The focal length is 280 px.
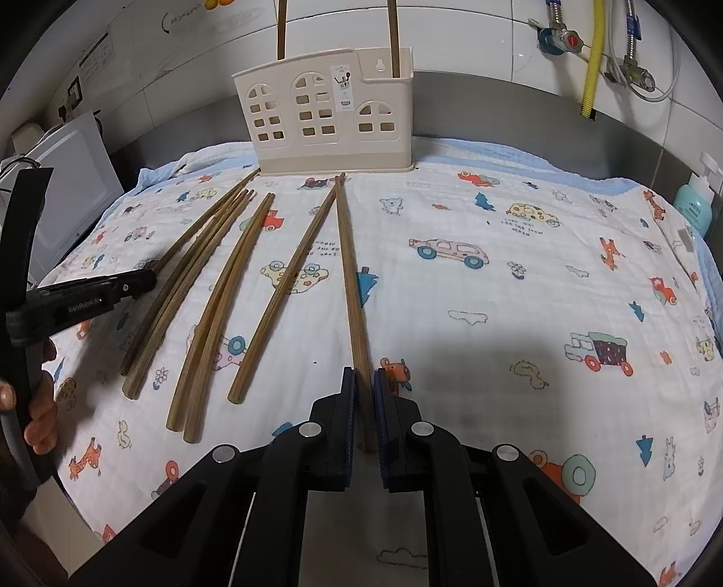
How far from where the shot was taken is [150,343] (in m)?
0.153

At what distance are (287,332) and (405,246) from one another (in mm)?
100

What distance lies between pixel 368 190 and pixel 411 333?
0.546ft

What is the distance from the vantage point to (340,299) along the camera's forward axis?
0.538 feet

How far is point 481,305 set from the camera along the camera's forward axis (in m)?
0.153

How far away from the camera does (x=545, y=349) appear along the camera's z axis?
0.422 feet

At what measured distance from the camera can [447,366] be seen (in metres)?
0.131

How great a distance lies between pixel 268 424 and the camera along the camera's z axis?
4.71 inches

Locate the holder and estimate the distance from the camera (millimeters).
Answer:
(334, 121), 242 millimeters

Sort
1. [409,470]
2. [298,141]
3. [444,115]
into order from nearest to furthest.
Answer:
1. [409,470]
2. [298,141]
3. [444,115]

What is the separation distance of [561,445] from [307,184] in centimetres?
30.9

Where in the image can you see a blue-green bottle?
(694, 203)

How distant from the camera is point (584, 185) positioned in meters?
0.261

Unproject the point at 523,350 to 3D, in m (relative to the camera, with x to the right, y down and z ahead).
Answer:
(0.088, 0.023, 0.131)

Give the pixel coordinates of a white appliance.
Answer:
(68, 180)

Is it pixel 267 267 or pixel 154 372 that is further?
pixel 267 267

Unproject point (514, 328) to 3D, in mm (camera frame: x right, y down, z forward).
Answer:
(87, 12, 140)

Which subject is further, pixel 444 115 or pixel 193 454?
pixel 444 115

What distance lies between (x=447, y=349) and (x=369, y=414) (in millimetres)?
52

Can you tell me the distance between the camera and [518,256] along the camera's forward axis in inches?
6.96
